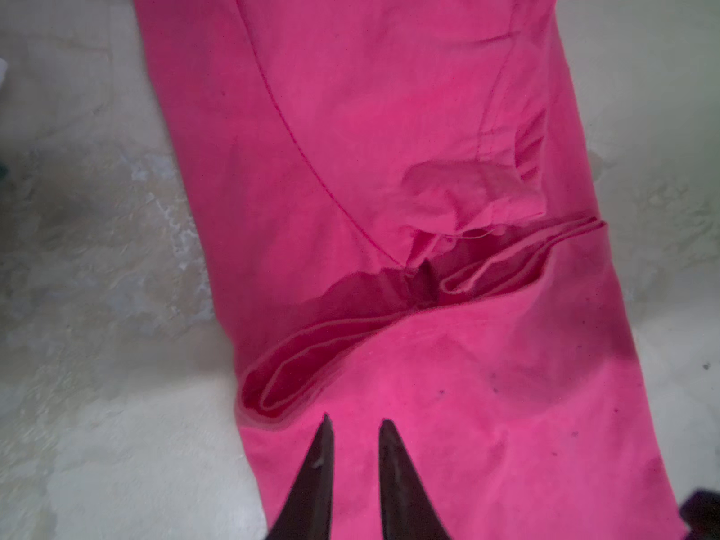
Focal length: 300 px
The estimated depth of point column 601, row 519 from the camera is 18.0cm.
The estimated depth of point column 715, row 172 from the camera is 21.7cm.
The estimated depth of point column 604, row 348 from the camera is 17.6cm.
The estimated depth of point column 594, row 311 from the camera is 17.6cm.
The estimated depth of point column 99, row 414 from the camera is 12.6cm.
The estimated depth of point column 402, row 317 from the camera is 13.9cm.
